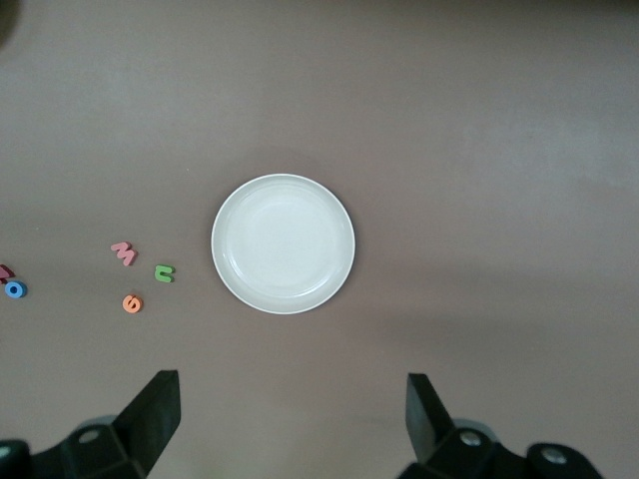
Operator: depth of the point at (174, 123)
[centimeters] No need to be exact. Format: JSON
Robot: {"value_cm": 53}
Operator: How far from the camera would you say the point at (375, 211) is? [centimeters] No need to be exact. Format: JSON
Robot: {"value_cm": 55}
Operator: Distance from the point at (428, 31) to the point at (80, 168)? [centimeters] No need to be exact. Format: JSON
Robot: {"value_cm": 52}
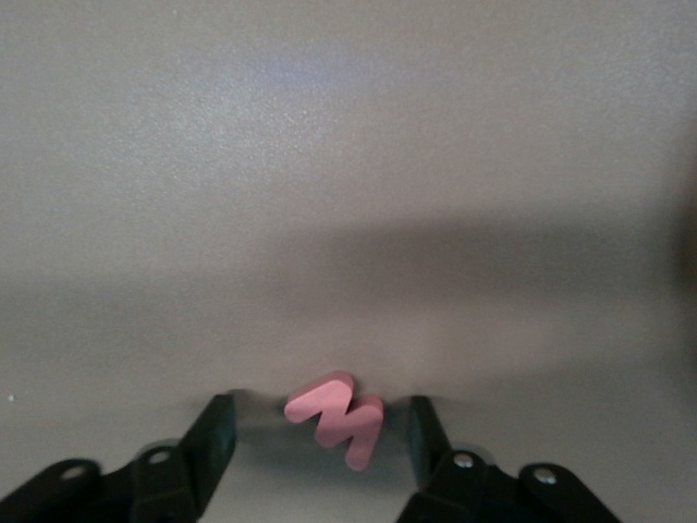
Operator: depth of the point at (675, 117)
[centimeters] No need to be exact. Format: JSON
Robot: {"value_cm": 13}
Operator: How far from the camera would you say the point at (61, 81) is? [centimeters] No need to be exact. Format: JSON
Robot: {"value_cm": 14}
Operator: Distance from the point at (452, 106) to the point at (591, 52)? [centimeters] No need to be exact. Format: JSON
Robot: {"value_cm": 4}
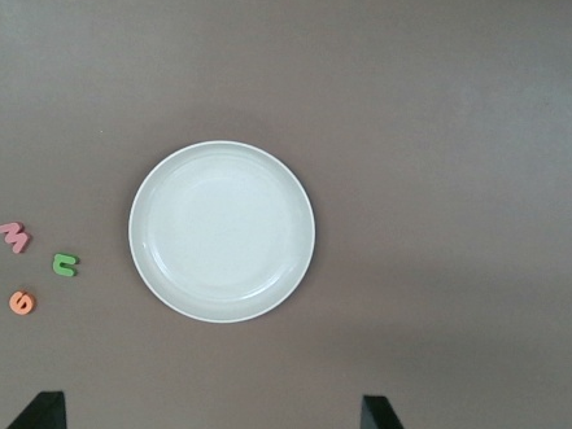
Operator: depth of the point at (240, 122)
[centimeters] No need to be exact. Format: JSON
Robot: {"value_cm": 54}
Operator: How far from the camera would you say the point at (91, 366) is? [centimeters] No need to be exact. Format: JSON
Robot: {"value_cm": 57}
Operator: Distance from the point at (91, 366) to the point at (154, 173)? [centimeters] No need to be exact. Format: JSON
Robot: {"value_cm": 25}
